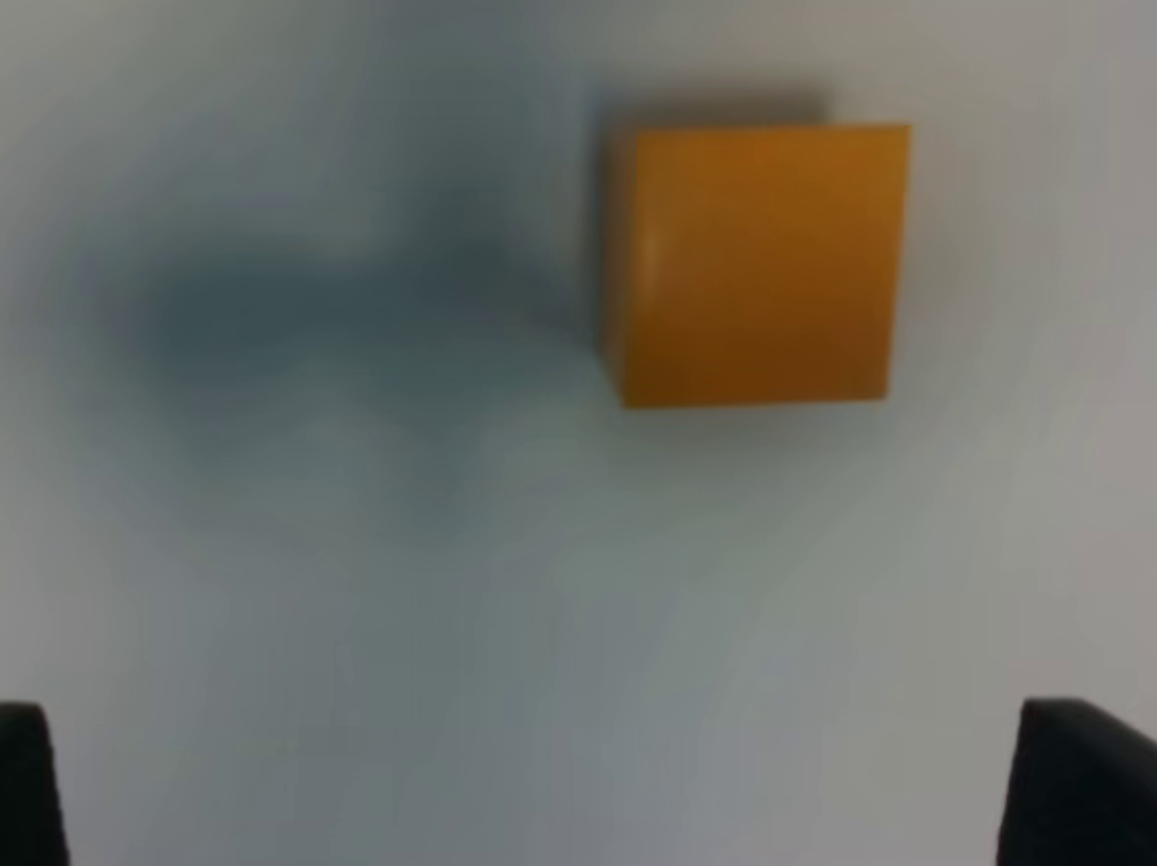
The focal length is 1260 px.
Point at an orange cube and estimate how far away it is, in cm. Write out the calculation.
Location: (757, 236)
Edges: (757, 128), (757, 403)
Apparent size = 403 - 128 = 275 px
Real size ≈ 4.5 cm
Depth = focal length · real size / apparent size = 1260 · 4.5 / 275 = 20.6 cm
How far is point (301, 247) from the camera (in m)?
0.238
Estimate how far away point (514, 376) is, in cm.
24.6
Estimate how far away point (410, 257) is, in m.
0.239
